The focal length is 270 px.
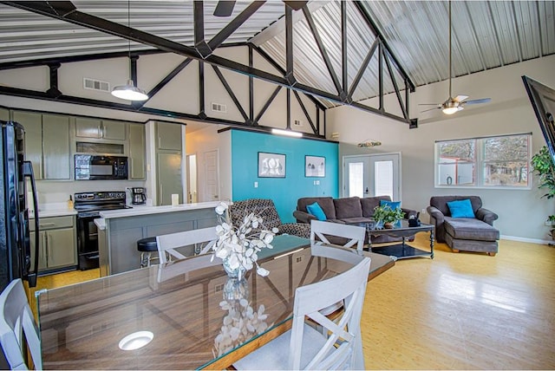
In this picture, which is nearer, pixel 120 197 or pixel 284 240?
pixel 284 240

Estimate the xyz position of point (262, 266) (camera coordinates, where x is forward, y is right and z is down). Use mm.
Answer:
(1806, -102, 547)

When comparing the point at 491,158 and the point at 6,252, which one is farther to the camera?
the point at 491,158

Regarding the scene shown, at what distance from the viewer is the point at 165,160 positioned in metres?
5.20

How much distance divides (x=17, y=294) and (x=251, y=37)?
20.4 feet

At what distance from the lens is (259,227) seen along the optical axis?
15.5ft

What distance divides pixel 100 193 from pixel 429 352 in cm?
530

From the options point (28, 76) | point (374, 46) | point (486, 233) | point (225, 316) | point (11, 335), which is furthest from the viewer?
point (374, 46)

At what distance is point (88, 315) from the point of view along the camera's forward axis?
1.17m

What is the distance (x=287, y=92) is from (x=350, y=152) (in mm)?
2590

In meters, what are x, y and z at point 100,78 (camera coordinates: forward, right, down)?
(4.25, -2.82, -1.70)

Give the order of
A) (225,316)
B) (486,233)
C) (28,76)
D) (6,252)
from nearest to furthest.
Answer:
(225,316) < (6,252) < (28,76) < (486,233)

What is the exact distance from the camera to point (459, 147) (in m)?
6.18

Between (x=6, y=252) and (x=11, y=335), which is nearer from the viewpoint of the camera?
(x=11, y=335)

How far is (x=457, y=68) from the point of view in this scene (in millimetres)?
5781

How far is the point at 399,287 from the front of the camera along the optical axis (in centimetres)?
321

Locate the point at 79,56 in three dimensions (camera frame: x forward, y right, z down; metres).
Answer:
(4.03, -2.99, -1.94)

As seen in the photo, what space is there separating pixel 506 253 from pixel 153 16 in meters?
6.48

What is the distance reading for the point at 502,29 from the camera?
4688 millimetres

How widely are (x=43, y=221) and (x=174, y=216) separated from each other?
1937 mm

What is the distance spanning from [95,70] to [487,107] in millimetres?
7465

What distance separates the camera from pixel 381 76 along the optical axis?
580 cm

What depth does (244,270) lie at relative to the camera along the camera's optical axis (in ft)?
5.12
